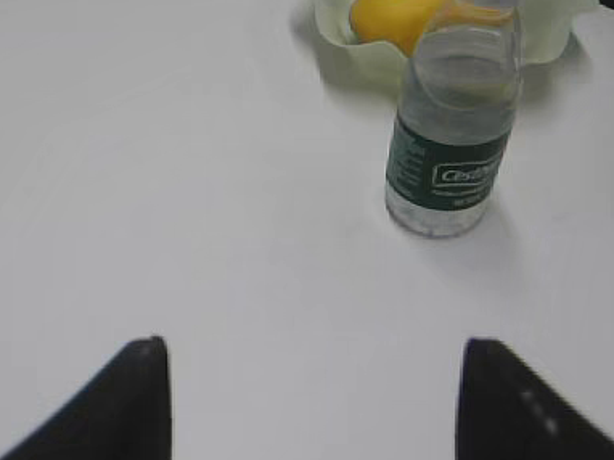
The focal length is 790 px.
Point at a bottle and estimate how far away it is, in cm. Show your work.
Location: (460, 90)
Opposite edges: (405, 73), (518, 97)
Apparent span = √((518 - 405)² + (97 - 73)²) = 116 px
Real span ≈ 5.7 cm
Distance from the camera = focal length × real span / apparent span = 790 × 5.7 / 116 = 38.8 cm
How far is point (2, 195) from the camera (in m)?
0.463
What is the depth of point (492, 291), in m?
0.431
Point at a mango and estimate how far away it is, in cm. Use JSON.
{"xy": [392, 12], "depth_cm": 53.2}
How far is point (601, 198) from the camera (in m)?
0.482
